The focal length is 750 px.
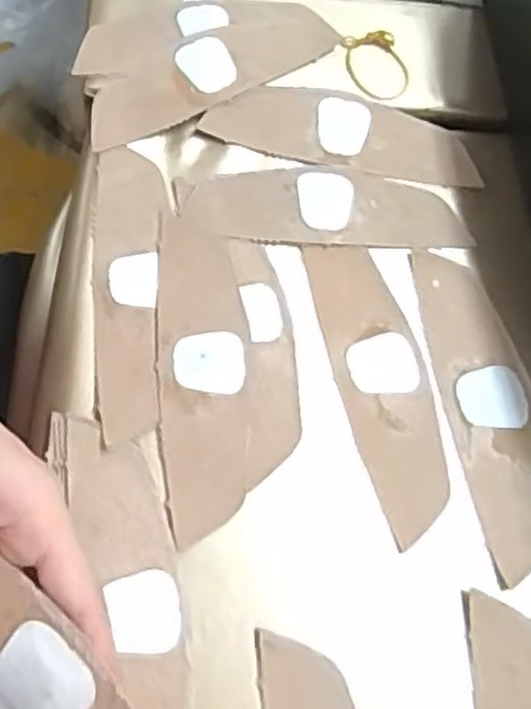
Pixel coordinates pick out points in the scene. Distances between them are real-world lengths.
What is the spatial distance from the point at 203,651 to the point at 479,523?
0.155 m

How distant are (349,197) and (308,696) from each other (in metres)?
0.261

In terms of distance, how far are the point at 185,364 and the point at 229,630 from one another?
12.9cm

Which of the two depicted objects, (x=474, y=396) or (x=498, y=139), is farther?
(x=498, y=139)

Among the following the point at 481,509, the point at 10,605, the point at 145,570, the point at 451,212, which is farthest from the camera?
the point at 451,212

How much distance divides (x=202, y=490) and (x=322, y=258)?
0.150m

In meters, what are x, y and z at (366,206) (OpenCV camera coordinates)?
(0.062, -0.093, 0.462)

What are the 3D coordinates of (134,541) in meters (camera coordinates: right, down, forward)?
(-0.067, 0.088, 0.395)

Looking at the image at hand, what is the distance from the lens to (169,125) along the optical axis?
17.90 inches

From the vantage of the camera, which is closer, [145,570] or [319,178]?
[145,570]

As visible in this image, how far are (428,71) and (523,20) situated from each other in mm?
66

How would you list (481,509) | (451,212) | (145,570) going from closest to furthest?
1. (145,570)
2. (481,509)
3. (451,212)

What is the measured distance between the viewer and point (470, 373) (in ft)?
1.484

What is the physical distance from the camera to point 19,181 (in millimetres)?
1130

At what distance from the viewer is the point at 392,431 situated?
0.435 m

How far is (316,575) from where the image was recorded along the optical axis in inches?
16.37

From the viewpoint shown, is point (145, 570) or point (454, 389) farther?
point (454, 389)

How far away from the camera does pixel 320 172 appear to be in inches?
18.40

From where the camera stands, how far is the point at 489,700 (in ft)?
1.358

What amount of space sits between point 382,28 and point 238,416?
0.922ft

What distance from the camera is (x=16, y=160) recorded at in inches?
44.44

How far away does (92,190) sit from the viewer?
1.437 feet

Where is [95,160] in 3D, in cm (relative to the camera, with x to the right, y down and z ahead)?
(-10.4, -11.9, 44.0)
